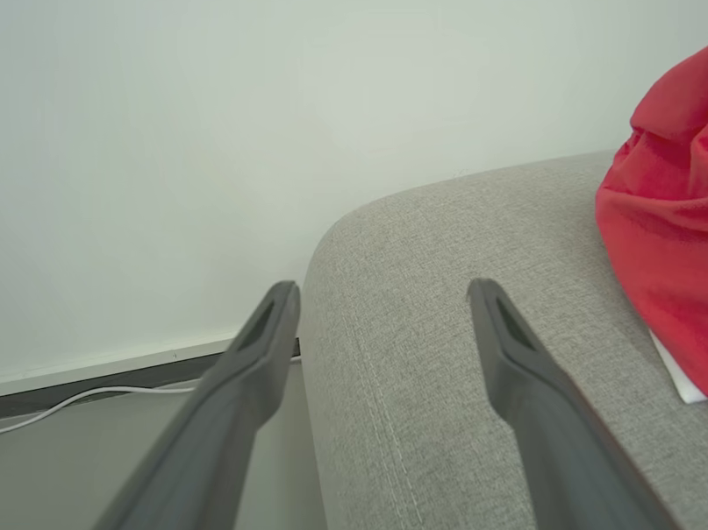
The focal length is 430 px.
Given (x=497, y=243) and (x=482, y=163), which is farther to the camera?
(x=482, y=163)

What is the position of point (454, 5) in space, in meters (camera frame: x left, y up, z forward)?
(-0.091, 0.236, 0.383)

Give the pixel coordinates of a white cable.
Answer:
(29, 421)

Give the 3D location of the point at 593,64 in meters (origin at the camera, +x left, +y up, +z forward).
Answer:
(-0.241, 0.202, 0.419)

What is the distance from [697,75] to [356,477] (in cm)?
24.1

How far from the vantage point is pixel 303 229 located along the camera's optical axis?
52.3cm

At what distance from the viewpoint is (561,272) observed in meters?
0.238

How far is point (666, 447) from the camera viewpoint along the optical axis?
156mm

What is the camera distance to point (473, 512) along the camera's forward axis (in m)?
0.162

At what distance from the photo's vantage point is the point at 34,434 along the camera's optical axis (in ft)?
1.938

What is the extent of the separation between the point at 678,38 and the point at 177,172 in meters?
0.531

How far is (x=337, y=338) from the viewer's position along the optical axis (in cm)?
27.6

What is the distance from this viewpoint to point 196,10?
1.231 feet

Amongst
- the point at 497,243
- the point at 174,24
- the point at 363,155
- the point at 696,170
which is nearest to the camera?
the point at 696,170

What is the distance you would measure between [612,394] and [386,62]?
0.351 meters

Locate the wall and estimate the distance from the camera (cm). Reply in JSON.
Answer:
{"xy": [72, 119], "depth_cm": 42.1}

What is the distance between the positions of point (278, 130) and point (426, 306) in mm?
285

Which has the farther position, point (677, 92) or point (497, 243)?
point (497, 243)

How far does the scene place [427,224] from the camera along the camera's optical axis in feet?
1.011
